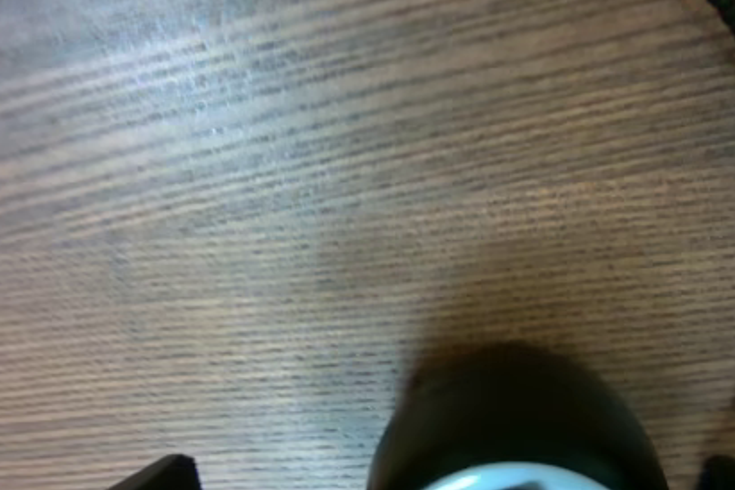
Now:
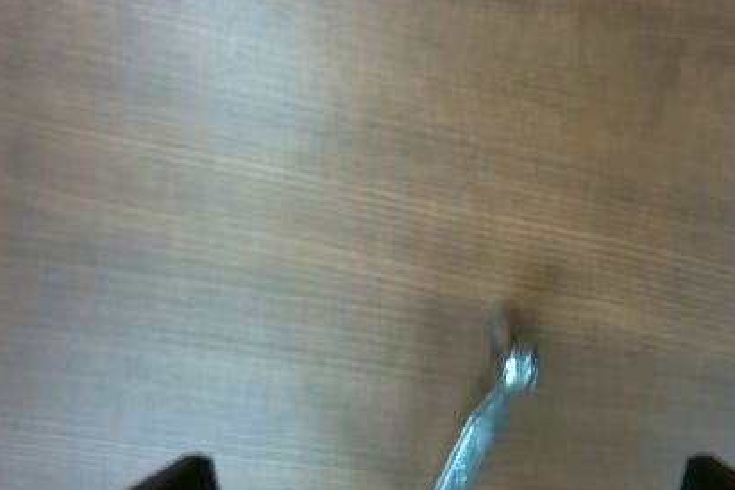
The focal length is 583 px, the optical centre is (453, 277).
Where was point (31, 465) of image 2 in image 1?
out of view
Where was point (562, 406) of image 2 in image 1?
out of view
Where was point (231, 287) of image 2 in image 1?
out of view
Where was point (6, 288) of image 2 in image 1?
out of view
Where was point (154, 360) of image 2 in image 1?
out of view
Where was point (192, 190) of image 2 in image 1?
out of view
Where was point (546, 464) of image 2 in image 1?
out of view
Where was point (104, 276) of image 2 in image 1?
out of view
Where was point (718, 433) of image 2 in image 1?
out of view
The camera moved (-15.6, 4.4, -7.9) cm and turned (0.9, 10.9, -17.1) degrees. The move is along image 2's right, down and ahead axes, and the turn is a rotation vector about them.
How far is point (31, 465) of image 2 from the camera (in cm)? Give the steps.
In image 1: out of view, so can't triangulate
Depth by eye ~ 22.1 cm
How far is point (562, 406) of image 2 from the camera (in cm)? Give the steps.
In image 1: out of view, so can't triangulate
Depth by eye ~ 21.8 cm
